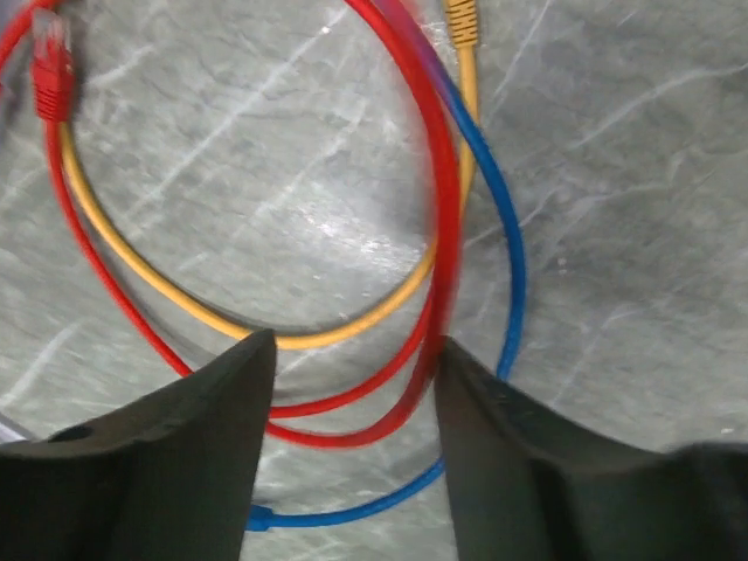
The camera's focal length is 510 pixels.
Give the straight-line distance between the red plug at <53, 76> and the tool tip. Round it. About 18 centimeters
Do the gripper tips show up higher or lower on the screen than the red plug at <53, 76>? Lower
